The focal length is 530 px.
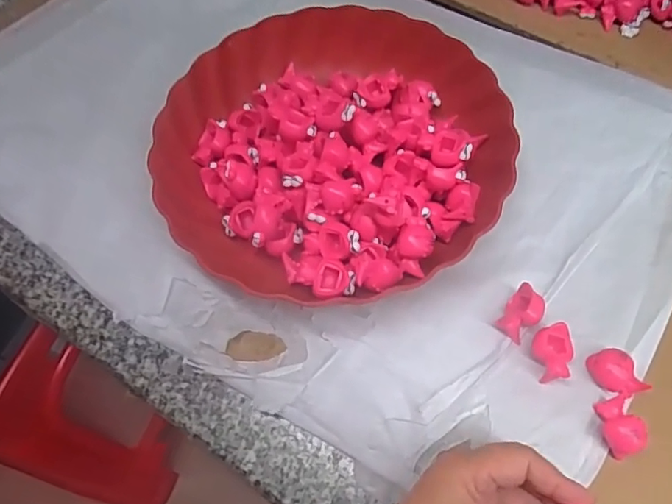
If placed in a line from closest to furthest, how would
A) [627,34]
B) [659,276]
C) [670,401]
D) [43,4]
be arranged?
[670,401]
[659,276]
[627,34]
[43,4]

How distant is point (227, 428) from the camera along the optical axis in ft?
1.108

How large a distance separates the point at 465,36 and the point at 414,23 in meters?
0.060

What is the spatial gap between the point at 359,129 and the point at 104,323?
0.220m

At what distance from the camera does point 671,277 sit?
343 mm

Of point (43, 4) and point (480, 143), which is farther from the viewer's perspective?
point (43, 4)

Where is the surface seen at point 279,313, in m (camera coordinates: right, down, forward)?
(-0.036, 0.041, 0.358)

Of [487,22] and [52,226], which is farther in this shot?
[487,22]

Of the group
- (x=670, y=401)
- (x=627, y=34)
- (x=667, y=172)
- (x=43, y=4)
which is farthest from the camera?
(x=43, y=4)

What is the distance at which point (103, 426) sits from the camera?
81.6cm

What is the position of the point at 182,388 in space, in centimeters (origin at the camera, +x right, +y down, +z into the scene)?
(-9.8, 8.9, 35.1)

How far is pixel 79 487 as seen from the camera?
2.688 ft

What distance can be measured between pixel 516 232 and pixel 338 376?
0.531ft

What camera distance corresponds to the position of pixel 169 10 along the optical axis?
18.92 inches

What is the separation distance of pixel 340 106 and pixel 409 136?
0.170 ft

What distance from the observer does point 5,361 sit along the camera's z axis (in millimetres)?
628

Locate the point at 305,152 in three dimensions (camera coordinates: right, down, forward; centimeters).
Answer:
(-1.9, -6.7, 36.9)

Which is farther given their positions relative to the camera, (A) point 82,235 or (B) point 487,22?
(B) point 487,22

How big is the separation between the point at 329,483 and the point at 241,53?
0.317m

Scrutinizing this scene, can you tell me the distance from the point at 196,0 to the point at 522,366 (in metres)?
0.412

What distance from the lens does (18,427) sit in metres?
0.671

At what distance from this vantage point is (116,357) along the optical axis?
0.364 m

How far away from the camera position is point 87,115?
435mm
